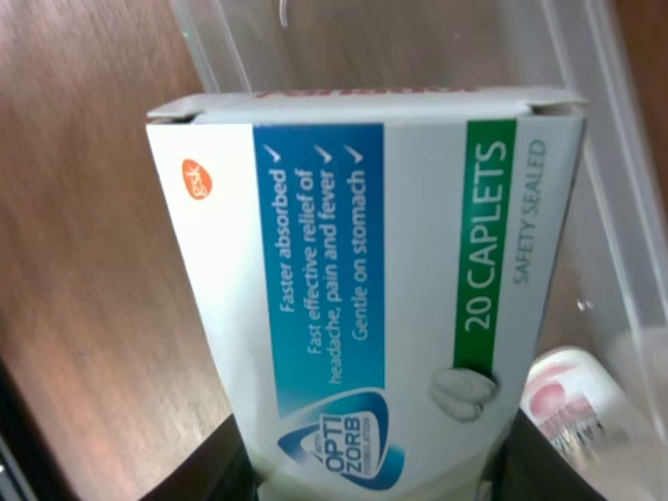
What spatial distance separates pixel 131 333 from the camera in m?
0.318

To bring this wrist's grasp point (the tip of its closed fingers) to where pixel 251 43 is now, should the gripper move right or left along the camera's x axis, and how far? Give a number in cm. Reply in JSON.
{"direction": "left", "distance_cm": 5.1}

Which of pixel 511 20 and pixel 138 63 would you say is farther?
pixel 138 63

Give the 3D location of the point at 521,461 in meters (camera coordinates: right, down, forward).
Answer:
(0.027, 0.031, 0.065)

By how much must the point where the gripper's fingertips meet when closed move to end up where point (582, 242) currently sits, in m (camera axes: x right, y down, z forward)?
(0.137, -0.039, 0.154)

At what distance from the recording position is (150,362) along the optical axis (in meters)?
0.320

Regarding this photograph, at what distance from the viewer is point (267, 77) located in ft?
0.862

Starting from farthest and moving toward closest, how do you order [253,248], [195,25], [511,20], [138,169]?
[138,169], [195,25], [511,20], [253,248]

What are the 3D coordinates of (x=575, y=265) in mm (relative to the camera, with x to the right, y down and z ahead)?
(138, 8, 252)

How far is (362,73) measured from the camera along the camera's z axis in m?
0.252

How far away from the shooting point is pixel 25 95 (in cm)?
29.5

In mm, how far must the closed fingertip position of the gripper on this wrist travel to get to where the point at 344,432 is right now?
36

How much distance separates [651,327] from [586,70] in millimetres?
150

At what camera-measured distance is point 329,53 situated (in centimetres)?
25.3

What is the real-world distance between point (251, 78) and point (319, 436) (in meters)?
0.243

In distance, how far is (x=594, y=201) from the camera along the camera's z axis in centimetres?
24.3

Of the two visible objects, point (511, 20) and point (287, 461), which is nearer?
point (287, 461)

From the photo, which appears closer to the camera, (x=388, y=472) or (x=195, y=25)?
(x=388, y=472)

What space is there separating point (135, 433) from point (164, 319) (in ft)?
0.317

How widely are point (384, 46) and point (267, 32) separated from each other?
6.7 cm

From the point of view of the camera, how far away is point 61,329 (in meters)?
0.329

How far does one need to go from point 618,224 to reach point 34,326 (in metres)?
0.391

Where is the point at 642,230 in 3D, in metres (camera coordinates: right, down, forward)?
(0.171, -0.011, 0.241)

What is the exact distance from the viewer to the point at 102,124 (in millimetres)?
289

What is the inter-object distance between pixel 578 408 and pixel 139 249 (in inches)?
10.69

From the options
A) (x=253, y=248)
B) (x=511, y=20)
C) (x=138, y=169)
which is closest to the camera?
(x=253, y=248)

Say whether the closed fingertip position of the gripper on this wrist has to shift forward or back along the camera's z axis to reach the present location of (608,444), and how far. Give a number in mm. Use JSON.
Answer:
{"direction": "forward", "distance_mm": 88}
